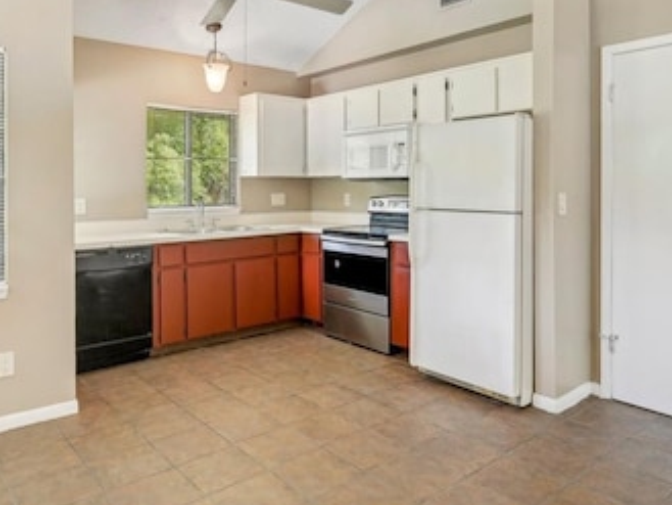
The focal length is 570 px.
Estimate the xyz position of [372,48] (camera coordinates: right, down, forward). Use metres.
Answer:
(0.33, -1.88, 4.99)

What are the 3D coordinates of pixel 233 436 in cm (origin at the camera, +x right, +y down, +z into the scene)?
(-53, 93, 304)

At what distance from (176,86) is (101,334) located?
7.59ft

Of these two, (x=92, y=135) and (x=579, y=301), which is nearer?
(x=579, y=301)

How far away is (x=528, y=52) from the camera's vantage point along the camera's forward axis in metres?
4.00

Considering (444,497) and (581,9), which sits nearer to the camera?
(444,497)

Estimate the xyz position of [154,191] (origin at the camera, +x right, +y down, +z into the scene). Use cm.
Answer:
(-166, -57, 505)

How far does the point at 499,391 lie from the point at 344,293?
1.60m

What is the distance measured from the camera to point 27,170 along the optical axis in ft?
9.81

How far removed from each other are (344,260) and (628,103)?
2360 mm

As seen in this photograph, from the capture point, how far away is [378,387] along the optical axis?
3.72 meters

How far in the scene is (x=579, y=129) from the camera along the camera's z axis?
3352 mm

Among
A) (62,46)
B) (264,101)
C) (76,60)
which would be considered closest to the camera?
(62,46)

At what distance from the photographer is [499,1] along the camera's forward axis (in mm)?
4013

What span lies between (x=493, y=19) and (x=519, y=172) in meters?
1.54

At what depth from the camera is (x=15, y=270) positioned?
119 inches

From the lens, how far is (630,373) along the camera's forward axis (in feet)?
11.4

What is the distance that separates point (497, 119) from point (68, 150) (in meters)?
2.46

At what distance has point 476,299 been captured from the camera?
348 cm

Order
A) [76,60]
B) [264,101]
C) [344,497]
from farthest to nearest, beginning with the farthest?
[264,101], [76,60], [344,497]

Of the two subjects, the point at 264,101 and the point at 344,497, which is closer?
the point at 344,497

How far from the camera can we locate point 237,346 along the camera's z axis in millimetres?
4611

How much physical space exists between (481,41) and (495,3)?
37cm
